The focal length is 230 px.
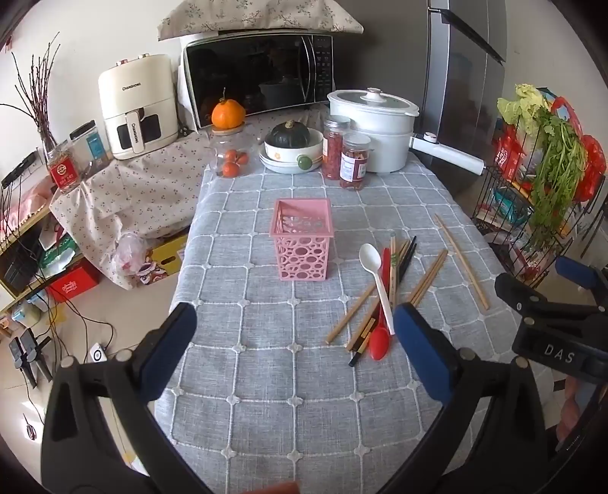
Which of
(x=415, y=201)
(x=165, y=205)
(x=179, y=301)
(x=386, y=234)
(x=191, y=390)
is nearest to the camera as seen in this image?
(x=191, y=390)

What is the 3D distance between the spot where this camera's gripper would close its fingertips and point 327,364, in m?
0.17

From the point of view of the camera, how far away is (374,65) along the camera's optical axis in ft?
2.05

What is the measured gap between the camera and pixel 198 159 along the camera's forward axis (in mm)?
630

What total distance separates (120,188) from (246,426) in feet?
2.16

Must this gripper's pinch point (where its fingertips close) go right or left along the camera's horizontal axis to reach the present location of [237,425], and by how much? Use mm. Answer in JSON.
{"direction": "left", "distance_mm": 62}

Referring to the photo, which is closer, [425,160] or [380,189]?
[380,189]

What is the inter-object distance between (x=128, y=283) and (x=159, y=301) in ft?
0.45

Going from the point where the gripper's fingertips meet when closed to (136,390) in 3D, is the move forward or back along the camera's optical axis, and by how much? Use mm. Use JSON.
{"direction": "back", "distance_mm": 82}

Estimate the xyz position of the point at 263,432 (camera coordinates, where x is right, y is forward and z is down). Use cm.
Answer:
(-3.3, 18.8, 21.1)

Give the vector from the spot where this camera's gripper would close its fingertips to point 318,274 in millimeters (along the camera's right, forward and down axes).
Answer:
(36, 203, 17)

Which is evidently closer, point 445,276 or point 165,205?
point 445,276

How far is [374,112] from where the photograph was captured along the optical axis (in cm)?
42.2

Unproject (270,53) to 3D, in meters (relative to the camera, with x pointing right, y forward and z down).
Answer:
(-0.064, 0.490, -0.509)

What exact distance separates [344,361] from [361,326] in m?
0.05

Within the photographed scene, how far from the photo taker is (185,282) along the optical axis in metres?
0.34

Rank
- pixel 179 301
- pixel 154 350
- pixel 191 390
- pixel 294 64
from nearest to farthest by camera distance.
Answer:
1. pixel 154 350
2. pixel 191 390
3. pixel 179 301
4. pixel 294 64

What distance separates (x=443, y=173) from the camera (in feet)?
2.44

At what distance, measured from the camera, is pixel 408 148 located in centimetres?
50.4

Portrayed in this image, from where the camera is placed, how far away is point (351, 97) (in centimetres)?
49.0

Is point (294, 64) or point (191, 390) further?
point (294, 64)

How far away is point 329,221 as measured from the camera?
0.29 m

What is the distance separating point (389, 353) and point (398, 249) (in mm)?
184

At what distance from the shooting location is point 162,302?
2.169 ft

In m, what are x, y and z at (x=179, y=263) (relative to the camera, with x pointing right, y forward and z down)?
(-0.388, 0.730, 0.082)

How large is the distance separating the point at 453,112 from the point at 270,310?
0.79 meters

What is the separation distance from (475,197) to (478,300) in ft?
3.58
